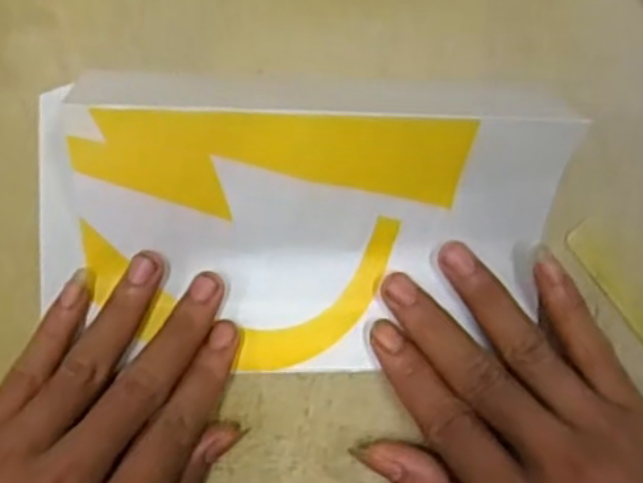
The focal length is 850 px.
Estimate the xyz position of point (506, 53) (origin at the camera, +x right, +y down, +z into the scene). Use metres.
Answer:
(0.072, -0.074, 0.334)

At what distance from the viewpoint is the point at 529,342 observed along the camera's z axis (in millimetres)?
313

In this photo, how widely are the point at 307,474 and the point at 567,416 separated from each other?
10.0cm

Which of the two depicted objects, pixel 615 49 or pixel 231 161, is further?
pixel 615 49

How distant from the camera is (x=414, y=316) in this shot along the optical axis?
31.6 centimetres

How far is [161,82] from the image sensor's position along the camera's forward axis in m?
0.291

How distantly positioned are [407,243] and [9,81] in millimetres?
163

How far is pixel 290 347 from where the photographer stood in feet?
1.074

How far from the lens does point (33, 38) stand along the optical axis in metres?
0.316

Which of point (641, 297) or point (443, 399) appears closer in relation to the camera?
point (443, 399)

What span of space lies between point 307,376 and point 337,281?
0.127 feet

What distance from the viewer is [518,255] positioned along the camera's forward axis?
33.0 cm

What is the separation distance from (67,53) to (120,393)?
130 millimetres

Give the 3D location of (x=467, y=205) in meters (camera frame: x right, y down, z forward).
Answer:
(0.054, -0.013, 0.316)

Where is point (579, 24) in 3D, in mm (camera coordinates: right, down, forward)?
(101, -85, 335)

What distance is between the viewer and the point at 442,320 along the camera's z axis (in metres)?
0.316

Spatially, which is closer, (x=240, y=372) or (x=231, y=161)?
(x=231, y=161)

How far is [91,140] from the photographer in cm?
27.6

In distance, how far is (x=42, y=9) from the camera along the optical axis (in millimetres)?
317

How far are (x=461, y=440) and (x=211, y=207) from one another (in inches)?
4.78
